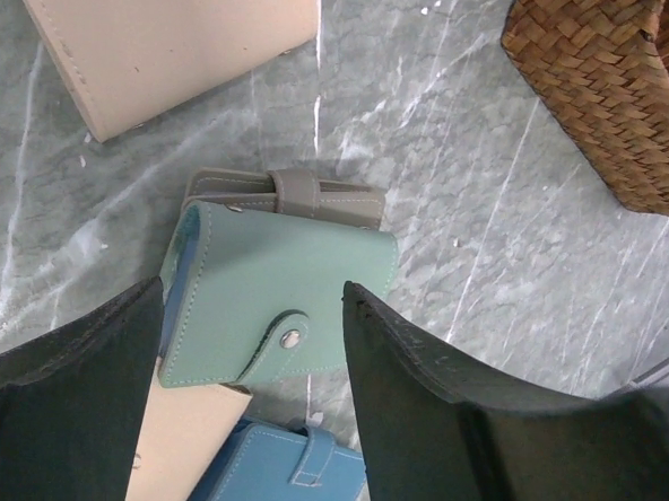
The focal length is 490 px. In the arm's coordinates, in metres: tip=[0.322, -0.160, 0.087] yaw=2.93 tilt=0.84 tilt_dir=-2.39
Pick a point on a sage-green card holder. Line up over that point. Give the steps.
Sage-green card holder: pixel (260, 266)
Where the gripper would land: (204, 263)
Gap right in the picture ≈ 0.024 m
Gap up in the picture ≈ -0.005 m
Picture right, in the arm's axes = (cos(yaw), sin(yaw)) = (cos(2.93), sin(2.93)) = (-0.978, 0.210)
Picture up, in the arm's axes = (-sin(yaw), cos(yaw)) = (-0.210, -0.978)
Move = gap right × picture right + gap up × picture up = 0.024 × (-0.978, 0.210) + (-0.005) × (-0.210, -0.978) = (-0.022, 0.010) m
Target = tip + move = (0.322, -0.160) + (-0.022, 0.010) = (0.300, -0.150) m
Length of the move = √((-0.022)² + 0.010²) = 0.024 m
Lined up to begin with (within 0.02 m)? 0.024 ≥ 0.02, so no
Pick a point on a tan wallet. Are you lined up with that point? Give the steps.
Tan wallet: pixel (157, 26)
Where the gripper would land: (204, 263)
Gap right in the picture ≈ -0.008 m
Gap up in the picture ≈ 0.082 m
Picture right, in the arm's axes = (cos(yaw), sin(yaw)) = (cos(2.93), sin(2.93)) = (-0.978, 0.210)
Picture up, in the arm's axes = (-sin(yaw), cos(yaw)) = (-0.210, -0.978)
Move = gap right × picture right + gap up × picture up = -0.008 × (-0.978, 0.210) + 0.082 × (-0.210, -0.978) = (-0.009, -0.082) m
Target = tip + move = (0.322, -0.160) + (-0.009, -0.082) = (0.313, -0.242) m
Length of the move = √((-0.009)² + (-0.082)²) = 0.082 m
Lined up (within 0.02 m)? 0.082 ≥ 0.02, so no
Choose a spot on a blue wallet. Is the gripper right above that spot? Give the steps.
Blue wallet: pixel (277, 464)
Where the gripper would land: (204, 263)
Gap right in the picture ≈ 0.049 m
Gap up in the picture ≈ -0.123 m
Picture right, in the arm's axes = (cos(yaw), sin(yaw)) = (cos(2.93), sin(2.93)) = (-0.978, 0.210)
Picture up, in the arm's axes = (-sin(yaw), cos(yaw)) = (-0.210, -0.978)
Move = gap right × picture right + gap up × picture up = 0.049 × (-0.978, 0.210) + (-0.123) × (-0.210, -0.978) = (-0.022, 0.131) m
Target = tip + move = (0.322, -0.160) + (-0.022, 0.131) = (0.300, -0.029) m
Length of the move = √((-0.022)² + 0.131²) = 0.133 m
Lined up (within 0.02 m)? 0.133 ≥ 0.02, so no
